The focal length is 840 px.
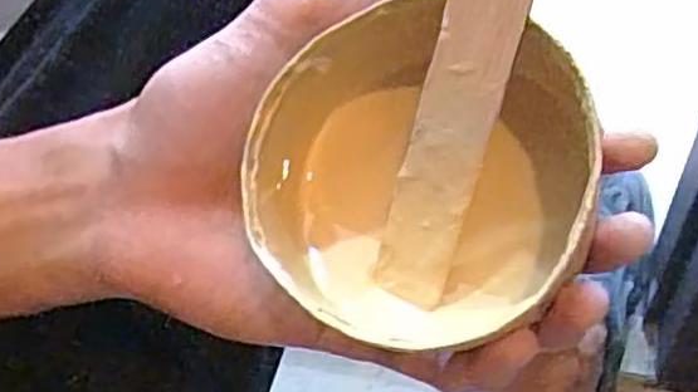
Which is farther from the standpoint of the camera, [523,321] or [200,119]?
[200,119]

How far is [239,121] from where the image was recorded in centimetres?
22.2

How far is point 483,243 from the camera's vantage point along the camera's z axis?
0.222 m

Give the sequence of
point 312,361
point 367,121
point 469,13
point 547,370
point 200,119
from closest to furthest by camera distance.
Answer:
point 469,13, point 200,119, point 367,121, point 547,370, point 312,361

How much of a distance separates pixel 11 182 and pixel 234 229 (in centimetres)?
7.2

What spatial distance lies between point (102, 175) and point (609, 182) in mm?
515

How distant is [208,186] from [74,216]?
42 mm

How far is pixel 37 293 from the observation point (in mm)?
252

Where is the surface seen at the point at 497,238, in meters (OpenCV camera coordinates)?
(0.040, 0.011, 0.222)

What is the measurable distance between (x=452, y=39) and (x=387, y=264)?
0.062 m

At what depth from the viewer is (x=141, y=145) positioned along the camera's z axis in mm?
229

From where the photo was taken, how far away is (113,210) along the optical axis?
23.2 centimetres

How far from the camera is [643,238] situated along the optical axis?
0.657 ft

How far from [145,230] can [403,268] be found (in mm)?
70

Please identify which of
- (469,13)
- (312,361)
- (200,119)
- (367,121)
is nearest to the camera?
(469,13)

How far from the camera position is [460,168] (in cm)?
20.6

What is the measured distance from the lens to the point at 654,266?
0.654 m

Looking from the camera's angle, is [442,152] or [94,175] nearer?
[442,152]

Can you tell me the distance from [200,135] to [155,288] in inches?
1.75

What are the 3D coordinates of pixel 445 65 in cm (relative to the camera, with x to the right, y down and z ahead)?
(2.3, -3.1, 20.1)

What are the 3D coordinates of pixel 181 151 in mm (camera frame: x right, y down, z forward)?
(-44, -12, 225)

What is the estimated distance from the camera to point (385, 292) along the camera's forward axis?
0.222 m

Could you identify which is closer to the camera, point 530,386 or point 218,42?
point 218,42
